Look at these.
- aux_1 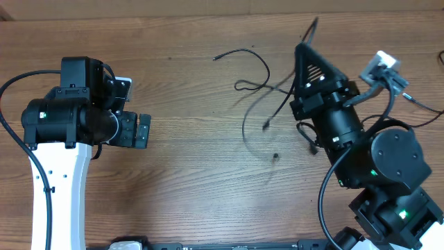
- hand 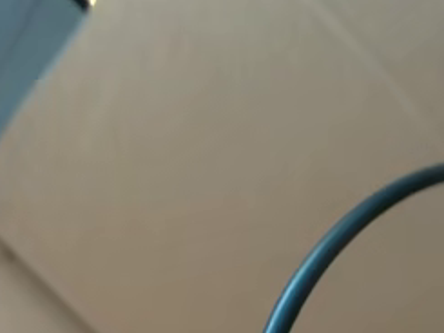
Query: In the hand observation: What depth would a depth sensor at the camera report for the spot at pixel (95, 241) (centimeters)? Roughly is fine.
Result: 89 cm or so.
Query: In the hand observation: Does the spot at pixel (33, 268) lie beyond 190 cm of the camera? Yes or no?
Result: no
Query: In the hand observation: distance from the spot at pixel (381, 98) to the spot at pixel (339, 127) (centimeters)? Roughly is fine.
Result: Straight line: 6 cm.
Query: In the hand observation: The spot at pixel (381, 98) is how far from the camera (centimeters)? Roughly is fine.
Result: Approximately 58 cm.
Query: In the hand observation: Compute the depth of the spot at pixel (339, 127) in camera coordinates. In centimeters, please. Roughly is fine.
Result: Maybe 62 cm.
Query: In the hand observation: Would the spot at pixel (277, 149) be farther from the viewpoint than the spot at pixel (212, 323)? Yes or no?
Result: no
